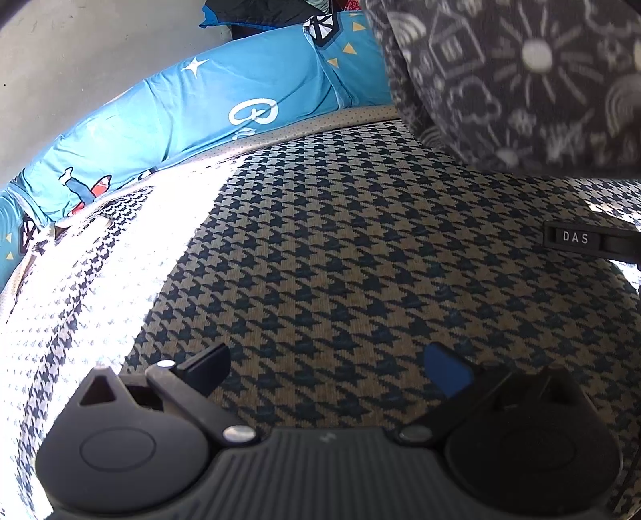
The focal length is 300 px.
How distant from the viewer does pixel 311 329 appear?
0.615 ft

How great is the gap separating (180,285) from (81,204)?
37.5cm

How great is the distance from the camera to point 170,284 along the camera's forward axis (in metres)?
0.24

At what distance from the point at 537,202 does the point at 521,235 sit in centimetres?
5.5

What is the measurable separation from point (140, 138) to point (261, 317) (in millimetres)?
338

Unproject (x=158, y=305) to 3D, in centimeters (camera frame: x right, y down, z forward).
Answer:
(-14.4, 2.5, 22.5)

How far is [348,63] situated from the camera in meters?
0.27

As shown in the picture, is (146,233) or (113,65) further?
(113,65)

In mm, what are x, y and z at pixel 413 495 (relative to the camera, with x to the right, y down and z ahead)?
(15, 39, 41)

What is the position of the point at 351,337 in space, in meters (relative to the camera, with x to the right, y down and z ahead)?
(0.014, 0.037, 0.179)

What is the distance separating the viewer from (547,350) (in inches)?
5.59

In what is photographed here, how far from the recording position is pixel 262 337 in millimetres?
191

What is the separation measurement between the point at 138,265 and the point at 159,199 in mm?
120

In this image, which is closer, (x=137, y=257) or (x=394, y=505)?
(x=394, y=505)

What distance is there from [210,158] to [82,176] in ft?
0.86

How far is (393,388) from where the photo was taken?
154mm

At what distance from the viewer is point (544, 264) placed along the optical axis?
0.18 m

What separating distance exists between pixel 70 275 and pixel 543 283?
50.4 cm

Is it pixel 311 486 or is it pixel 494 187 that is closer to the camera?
pixel 311 486

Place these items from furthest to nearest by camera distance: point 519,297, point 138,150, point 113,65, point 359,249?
point 113,65, point 138,150, point 359,249, point 519,297

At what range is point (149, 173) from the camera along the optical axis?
35.9 centimetres

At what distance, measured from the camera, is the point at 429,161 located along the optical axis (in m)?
0.28

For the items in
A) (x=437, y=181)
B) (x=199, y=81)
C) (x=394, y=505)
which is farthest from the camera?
(x=199, y=81)
